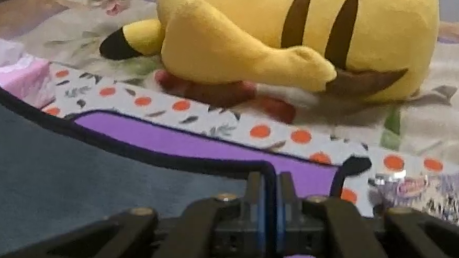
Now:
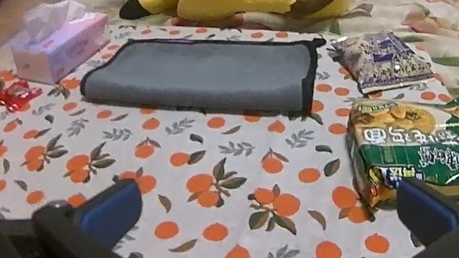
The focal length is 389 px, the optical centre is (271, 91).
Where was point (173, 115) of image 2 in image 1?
out of view
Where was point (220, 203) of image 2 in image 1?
out of view
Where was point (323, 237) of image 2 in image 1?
out of view
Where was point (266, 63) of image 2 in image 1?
hidden
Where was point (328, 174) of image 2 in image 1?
out of view
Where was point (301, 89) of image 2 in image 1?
out of view
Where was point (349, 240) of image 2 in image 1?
out of view
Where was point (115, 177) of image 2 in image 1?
out of view
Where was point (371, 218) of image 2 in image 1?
out of view
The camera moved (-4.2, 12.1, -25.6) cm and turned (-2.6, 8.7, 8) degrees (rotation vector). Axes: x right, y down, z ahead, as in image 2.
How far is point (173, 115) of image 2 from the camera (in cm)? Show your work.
Same point in image 1: out of view, so can't triangulate
Depth by eye: about 44.5 cm
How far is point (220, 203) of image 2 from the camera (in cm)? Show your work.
Same point in image 1: out of view, so can't triangulate
Depth by eye: about 33.0 cm
